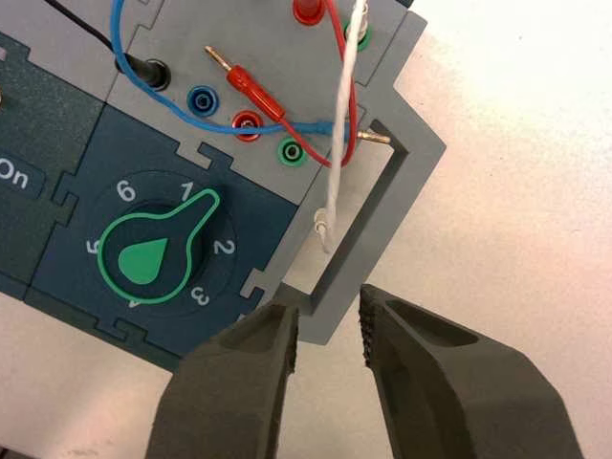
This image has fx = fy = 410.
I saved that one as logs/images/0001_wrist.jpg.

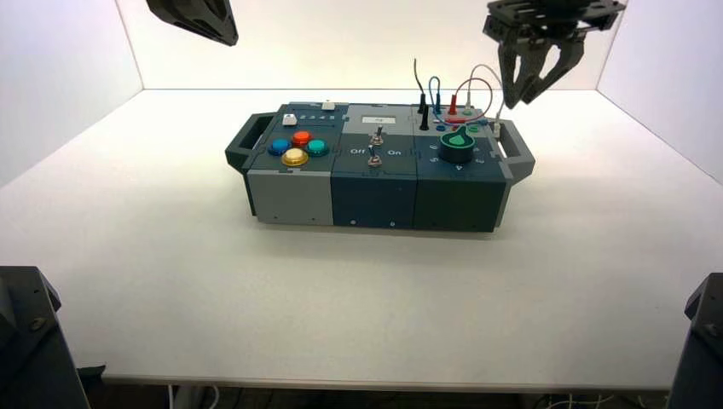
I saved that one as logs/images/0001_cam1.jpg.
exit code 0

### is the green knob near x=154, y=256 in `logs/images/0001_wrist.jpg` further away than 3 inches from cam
Yes

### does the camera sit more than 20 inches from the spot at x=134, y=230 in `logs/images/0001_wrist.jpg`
No

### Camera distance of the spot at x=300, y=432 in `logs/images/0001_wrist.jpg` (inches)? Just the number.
12.6

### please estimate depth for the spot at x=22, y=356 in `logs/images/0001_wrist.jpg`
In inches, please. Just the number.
12.0

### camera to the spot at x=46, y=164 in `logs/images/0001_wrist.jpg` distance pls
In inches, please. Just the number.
7.4

